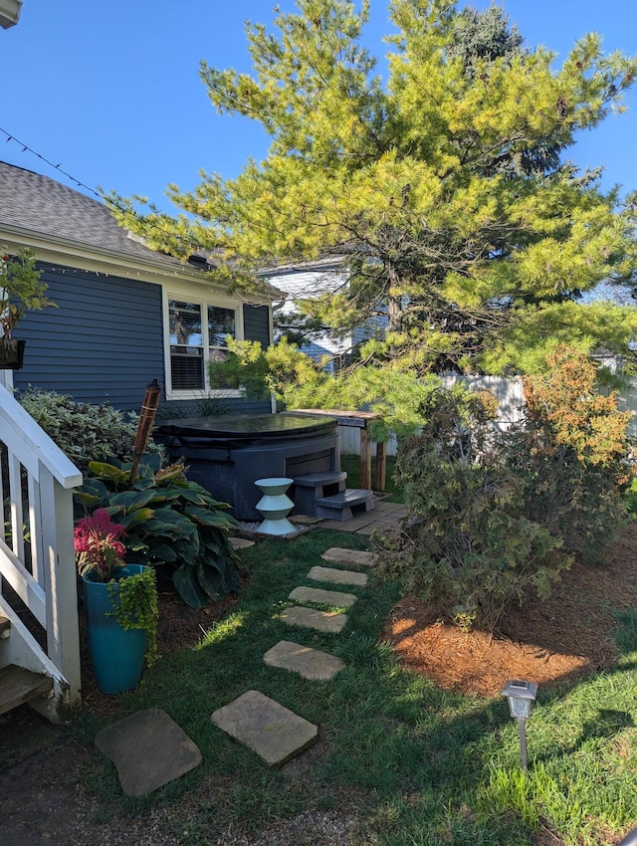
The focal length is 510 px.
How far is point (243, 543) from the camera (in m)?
4.57
